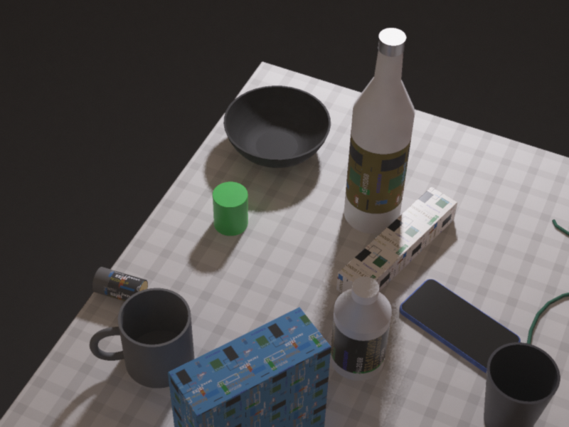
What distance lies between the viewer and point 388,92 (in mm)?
1246

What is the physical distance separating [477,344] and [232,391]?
1.294ft

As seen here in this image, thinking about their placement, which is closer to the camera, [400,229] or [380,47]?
[380,47]

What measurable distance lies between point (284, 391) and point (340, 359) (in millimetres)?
197

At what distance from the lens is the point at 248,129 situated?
1.518 meters

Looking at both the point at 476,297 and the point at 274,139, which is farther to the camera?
the point at 274,139

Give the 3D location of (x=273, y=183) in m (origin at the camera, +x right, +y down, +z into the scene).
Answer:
(-0.015, -0.042, 1.464)

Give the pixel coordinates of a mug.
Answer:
(151, 327)

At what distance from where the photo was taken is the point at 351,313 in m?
1.181

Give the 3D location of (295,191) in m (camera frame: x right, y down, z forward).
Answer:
(0.015, -0.031, 1.455)

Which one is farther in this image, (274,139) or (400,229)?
(274,139)

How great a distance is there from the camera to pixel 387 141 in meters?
1.278

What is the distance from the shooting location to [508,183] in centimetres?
147.1

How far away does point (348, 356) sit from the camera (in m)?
1.222

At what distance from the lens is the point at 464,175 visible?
1480mm

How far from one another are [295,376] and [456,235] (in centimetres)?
44.4

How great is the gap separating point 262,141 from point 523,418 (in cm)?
56.7

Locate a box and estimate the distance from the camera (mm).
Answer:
(400,240), 1352 mm

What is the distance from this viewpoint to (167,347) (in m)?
1.186
